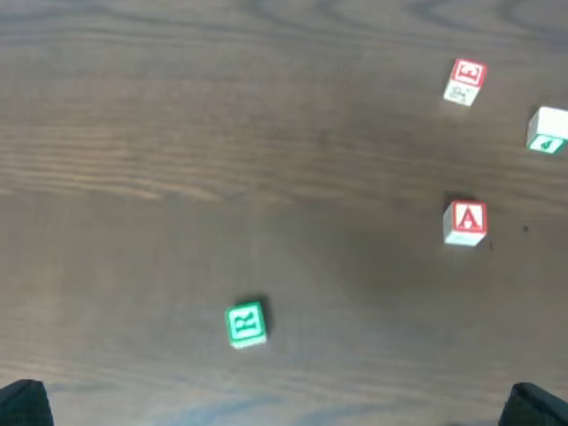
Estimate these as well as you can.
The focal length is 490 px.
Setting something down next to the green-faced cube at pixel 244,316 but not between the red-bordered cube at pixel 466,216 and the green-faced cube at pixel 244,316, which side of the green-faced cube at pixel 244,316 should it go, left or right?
Left.

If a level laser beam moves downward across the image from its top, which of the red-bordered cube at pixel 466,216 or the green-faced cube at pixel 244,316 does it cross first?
The red-bordered cube.

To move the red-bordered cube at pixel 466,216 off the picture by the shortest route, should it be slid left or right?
Right.

